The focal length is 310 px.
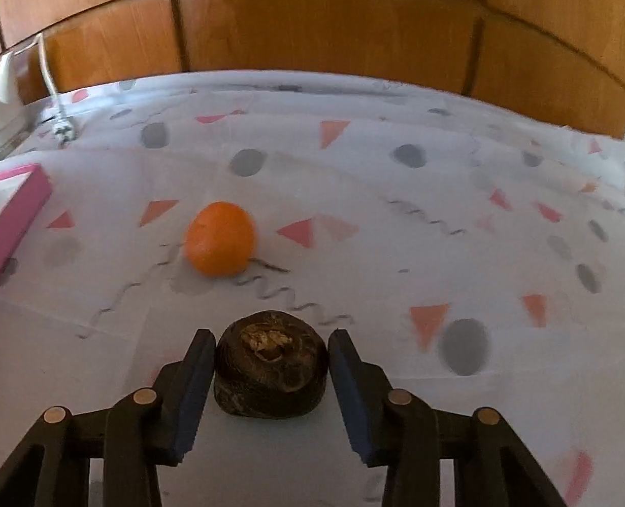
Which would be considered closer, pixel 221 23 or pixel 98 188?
pixel 98 188

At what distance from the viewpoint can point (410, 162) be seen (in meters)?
0.25

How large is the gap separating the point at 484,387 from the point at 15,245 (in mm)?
314

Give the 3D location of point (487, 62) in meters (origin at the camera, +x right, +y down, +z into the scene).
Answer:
(0.237, -0.244, 0.304)

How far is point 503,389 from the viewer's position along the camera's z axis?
126mm

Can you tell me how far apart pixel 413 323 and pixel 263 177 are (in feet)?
0.47

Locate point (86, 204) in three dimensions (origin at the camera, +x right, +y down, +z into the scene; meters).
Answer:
(-0.173, -0.039, 0.193)

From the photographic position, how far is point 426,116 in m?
0.31

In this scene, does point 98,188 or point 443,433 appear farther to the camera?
point 98,188

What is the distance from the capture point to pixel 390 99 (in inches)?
12.98

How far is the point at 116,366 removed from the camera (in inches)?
4.66

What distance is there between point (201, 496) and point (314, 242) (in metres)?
0.15

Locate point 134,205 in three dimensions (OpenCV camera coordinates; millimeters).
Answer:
(-127, -35, 196)

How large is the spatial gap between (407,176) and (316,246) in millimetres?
106

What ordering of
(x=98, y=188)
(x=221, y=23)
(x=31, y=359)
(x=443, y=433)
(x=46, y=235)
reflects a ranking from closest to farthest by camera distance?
(x=443, y=433), (x=31, y=359), (x=46, y=235), (x=98, y=188), (x=221, y=23)

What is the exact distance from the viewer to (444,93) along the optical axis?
336mm

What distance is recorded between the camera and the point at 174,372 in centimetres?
8.3

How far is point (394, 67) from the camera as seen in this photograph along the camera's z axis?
33.1 centimetres

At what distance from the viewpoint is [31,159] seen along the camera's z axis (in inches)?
8.37

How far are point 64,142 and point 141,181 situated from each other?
0.18 metres

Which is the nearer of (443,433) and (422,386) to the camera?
(443,433)

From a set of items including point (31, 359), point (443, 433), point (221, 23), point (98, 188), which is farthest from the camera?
point (221, 23)

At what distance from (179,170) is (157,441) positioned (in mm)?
213
